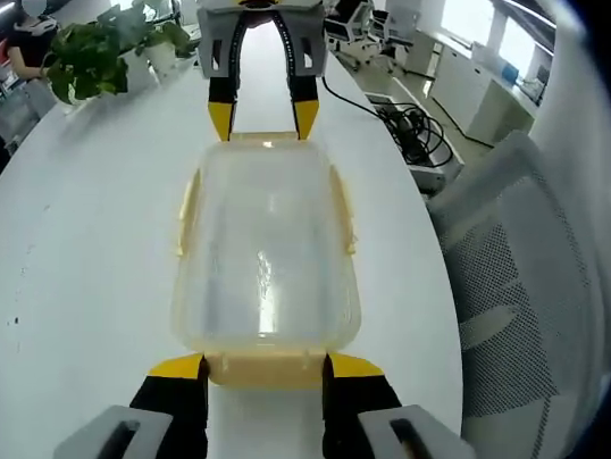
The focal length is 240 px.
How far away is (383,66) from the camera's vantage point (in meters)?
2.438

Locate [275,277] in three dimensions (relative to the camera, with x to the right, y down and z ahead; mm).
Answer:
(-24, 38, 189)

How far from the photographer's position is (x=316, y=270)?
195mm

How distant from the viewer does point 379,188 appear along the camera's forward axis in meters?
0.297

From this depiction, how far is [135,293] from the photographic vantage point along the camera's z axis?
197mm

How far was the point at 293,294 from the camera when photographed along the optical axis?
185mm

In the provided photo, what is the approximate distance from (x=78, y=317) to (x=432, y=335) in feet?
1.284

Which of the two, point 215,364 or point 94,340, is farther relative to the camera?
point 94,340

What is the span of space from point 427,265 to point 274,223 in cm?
17.6

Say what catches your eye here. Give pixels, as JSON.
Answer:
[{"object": "plant", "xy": [91, 53]}, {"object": "plain white table", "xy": [68, 264]}, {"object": "grey mesh-patterned chair", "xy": [511, 298]}]

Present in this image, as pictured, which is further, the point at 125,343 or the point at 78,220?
the point at 78,220

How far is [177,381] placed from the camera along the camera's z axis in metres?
0.070

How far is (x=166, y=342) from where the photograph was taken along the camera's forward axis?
0.585 feet

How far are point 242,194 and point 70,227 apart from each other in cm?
28.3

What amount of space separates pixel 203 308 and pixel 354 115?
0.378m

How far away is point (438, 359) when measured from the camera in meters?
0.192

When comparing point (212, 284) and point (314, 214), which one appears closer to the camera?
point (212, 284)

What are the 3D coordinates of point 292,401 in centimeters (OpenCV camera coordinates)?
(-0.7, 14.5, 16.6)
